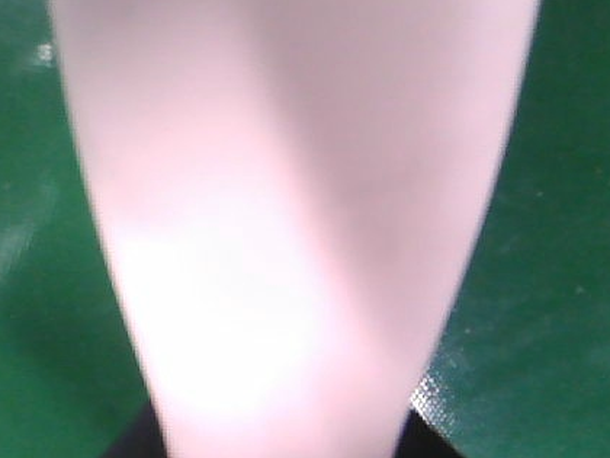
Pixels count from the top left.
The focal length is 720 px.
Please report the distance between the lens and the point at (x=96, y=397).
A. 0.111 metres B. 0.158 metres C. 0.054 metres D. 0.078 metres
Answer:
B.
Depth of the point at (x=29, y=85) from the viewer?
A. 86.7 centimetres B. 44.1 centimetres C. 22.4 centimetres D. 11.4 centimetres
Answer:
D.
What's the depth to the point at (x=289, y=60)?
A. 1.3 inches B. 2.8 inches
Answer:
B.
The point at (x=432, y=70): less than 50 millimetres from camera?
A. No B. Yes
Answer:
A.
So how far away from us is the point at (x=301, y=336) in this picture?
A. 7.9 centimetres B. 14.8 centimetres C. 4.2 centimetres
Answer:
A.
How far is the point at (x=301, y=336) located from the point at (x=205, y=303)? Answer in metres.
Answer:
0.011 metres.
